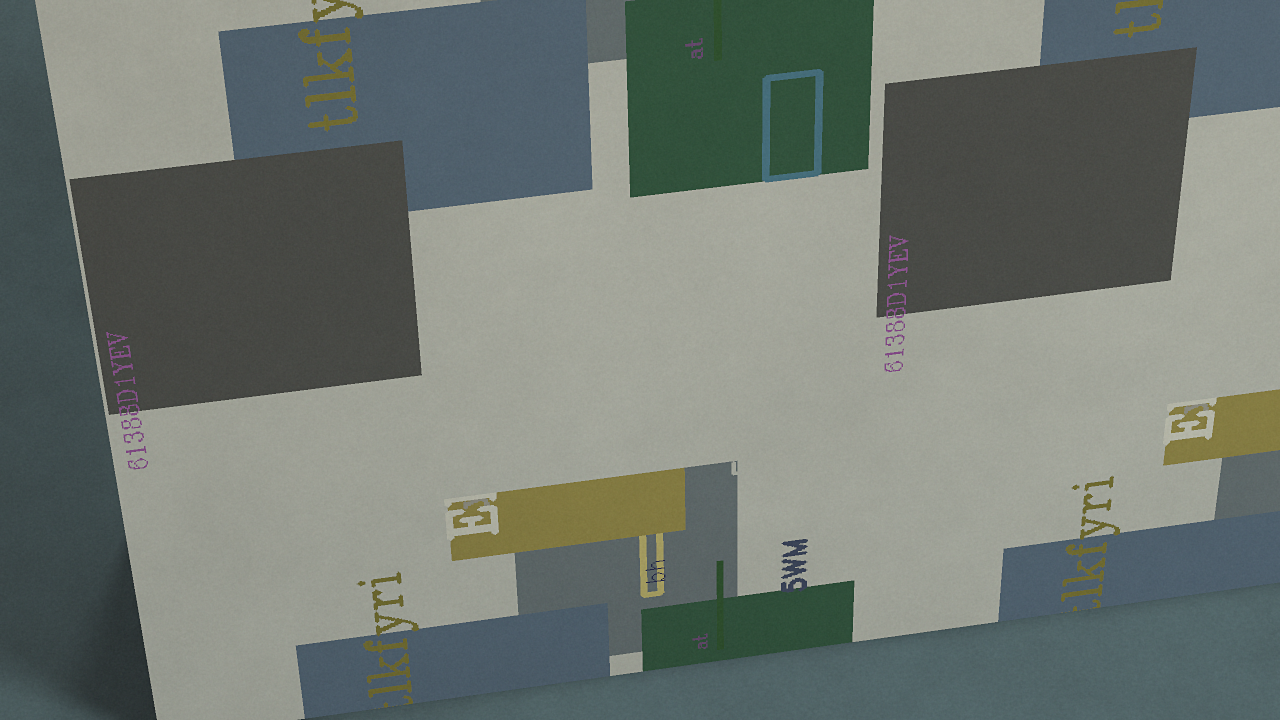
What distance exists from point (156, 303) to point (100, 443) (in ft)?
0.414

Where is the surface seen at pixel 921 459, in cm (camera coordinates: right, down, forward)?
(4.8, 1.7, 52.1)

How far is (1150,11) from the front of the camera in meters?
0.471

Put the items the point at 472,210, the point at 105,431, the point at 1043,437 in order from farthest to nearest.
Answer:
1. the point at 105,431
2. the point at 1043,437
3. the point at 472,210

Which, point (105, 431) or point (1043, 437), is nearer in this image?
point (1043, 437)

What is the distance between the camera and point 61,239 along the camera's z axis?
0.644 m

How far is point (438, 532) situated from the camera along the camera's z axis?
0.512 metres

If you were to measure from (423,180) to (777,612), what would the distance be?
0.379 feet

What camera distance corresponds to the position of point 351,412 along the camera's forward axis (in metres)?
0.493

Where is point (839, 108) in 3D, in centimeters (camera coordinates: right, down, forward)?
(3.1, -3.9, 47.2)

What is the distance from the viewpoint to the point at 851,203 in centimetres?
48.4

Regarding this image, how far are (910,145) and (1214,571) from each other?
0.386ft

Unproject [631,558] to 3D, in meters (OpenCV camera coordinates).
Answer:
(-0.001, 0.034, 0.524)

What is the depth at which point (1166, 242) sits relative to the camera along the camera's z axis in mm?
501

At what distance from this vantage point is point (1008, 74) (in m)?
0.474

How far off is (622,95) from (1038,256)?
79 millimetres

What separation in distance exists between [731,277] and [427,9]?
7.2 centimetres

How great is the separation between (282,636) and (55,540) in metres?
0.071

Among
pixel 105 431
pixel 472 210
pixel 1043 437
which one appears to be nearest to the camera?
pixel 472 210

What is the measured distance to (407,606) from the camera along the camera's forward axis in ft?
1.712

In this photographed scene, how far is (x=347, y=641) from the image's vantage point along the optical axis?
1.720 feet

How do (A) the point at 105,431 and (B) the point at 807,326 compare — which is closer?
(B) the point at 807,326

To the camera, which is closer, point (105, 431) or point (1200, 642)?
point (1200, 642)
